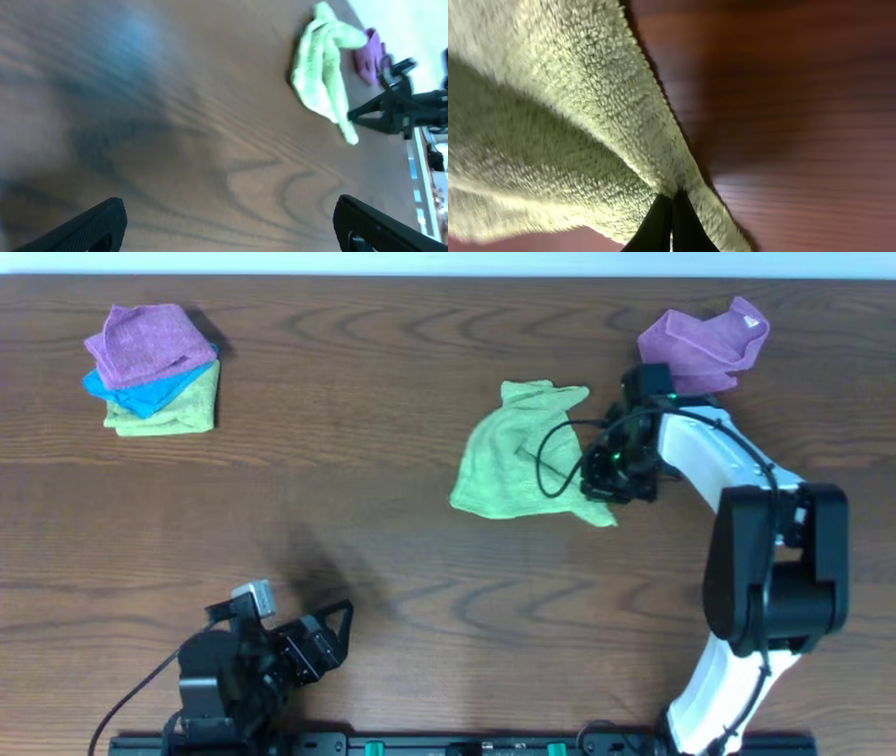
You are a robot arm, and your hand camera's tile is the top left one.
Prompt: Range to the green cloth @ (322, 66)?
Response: 0.388 m

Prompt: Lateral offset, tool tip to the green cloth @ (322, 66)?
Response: Right 0.165 m

